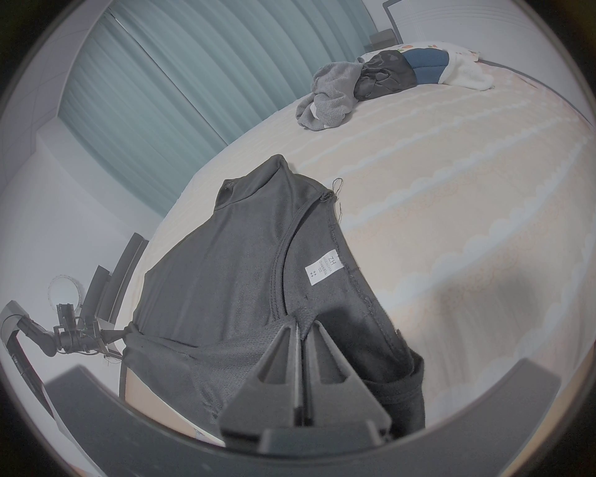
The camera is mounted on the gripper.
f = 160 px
Q: What is the distance between the camera and point (370, 215), in centimeters?
A: 14.0 cm.
Q: What's the z-distance of point (282, 179) from the camera, in centimeters?
A: 24.2 cm.
Q: I'm wondering how far point (240, 211) is from point (370, 215). Answer in centimeters.
A: 21.1 cm.
Q: Estimate the distance between the camera and point (240, 211). Answer in centimeters.
A: 26.8 cm.
